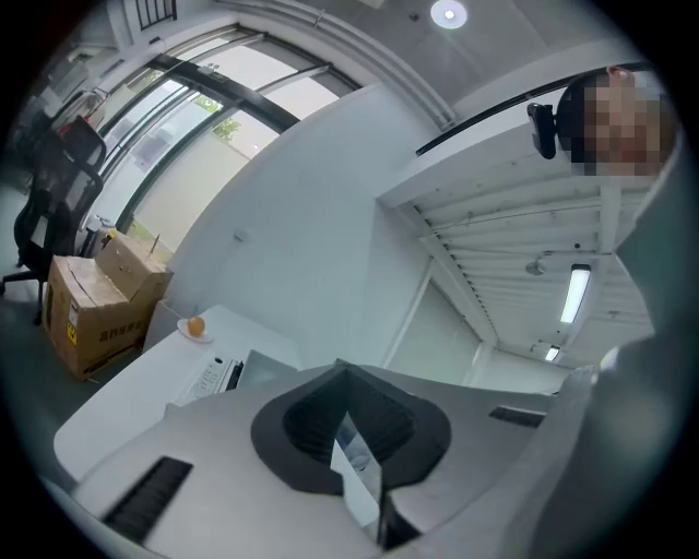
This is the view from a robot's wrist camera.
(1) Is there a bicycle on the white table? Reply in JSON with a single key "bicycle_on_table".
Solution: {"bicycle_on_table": false}
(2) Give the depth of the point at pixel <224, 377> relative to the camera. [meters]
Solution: 0.32 m
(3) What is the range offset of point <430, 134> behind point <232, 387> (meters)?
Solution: 1.94 m
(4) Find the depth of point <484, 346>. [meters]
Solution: 3.82 m
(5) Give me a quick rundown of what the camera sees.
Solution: It's a fisheye view of a bright indoor workspace with white walls, big windows and a white table holding a round orange item on a small plate. A cardboard box and a black office chair are off to the left, and a person with a blurred face is at the upper right. Part of the gripper fills the bottom of the frame.
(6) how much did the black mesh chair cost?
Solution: Can't tell the chair's price from a photo.
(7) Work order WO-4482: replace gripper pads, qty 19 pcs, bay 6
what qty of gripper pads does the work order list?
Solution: The work order lists 19 pcs.
